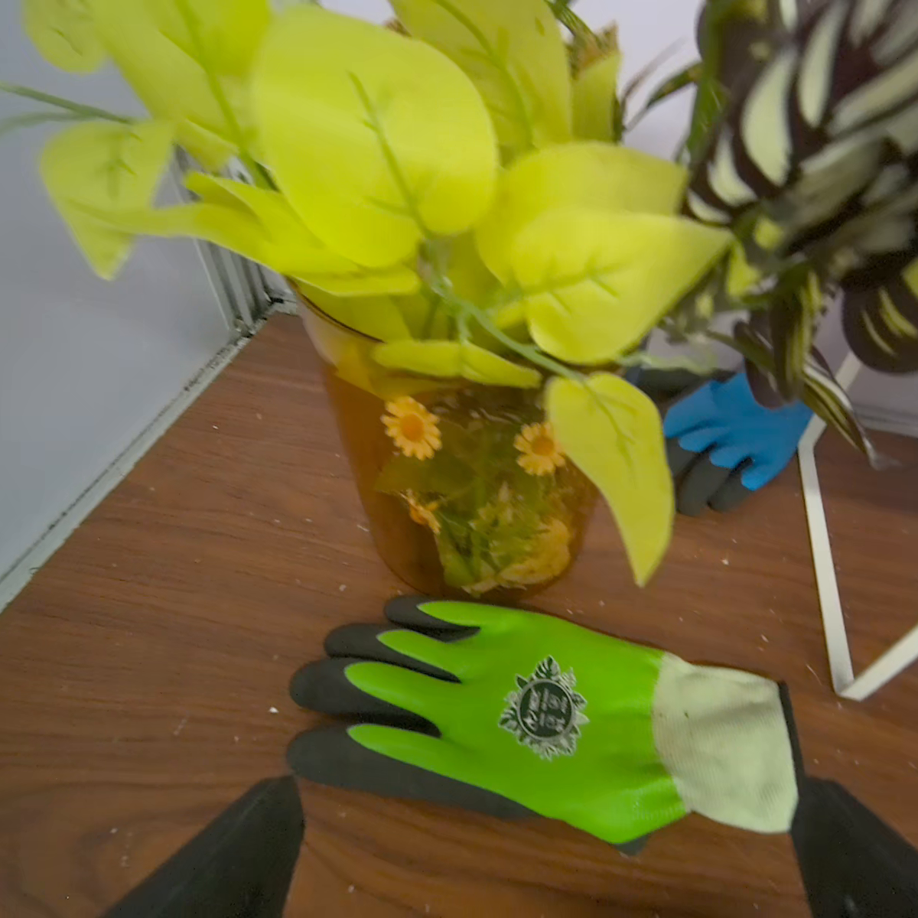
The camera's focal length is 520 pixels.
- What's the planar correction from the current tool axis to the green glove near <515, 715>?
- Left: 0.009 m; down: 0.112 m.
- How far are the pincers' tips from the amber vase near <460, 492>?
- 0.149 m.
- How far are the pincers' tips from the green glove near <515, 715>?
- 0.158 m.
